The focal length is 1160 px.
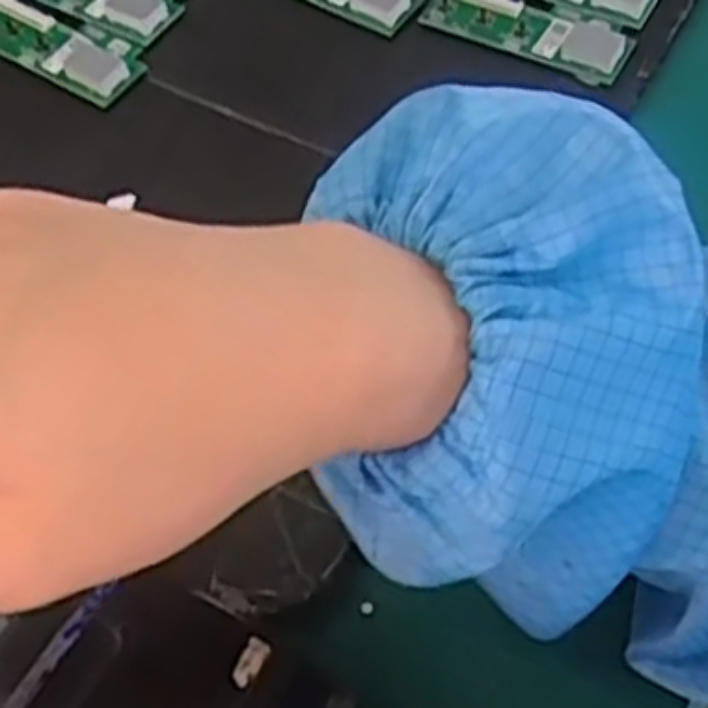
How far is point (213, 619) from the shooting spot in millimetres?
332

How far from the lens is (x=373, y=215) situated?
0.901ft

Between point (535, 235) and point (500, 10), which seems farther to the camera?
point (500, 10)

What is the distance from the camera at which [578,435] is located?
243mm

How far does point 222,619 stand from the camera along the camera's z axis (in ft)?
1.090

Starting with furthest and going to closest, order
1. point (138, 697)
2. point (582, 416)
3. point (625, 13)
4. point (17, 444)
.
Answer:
point (625, 13) → point (138, 697) → point (582, 416) → point (17, 444)

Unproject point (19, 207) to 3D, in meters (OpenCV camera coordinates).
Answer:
(-0.069, -0.030, 0.245)

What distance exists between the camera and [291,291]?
0.224 metres

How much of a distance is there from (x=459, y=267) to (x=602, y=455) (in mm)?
51

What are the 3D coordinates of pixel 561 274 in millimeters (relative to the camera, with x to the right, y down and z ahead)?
(46, -18, 257)

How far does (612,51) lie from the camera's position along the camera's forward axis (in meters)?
0.530

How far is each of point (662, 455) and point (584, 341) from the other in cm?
3.5

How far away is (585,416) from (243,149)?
321mm

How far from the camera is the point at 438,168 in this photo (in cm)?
26.3

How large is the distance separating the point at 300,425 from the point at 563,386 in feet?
0.180

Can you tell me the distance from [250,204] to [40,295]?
301 mm

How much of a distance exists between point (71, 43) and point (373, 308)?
378mm

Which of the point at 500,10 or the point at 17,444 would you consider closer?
the point at 17,444

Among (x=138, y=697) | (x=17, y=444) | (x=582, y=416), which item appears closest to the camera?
(x=17, y=444)

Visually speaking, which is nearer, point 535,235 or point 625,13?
point 535,235

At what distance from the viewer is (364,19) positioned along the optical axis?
0.559 meters

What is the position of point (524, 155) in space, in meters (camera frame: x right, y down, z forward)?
(0.039, -0.046, 0.263)

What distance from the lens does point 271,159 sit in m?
0.523
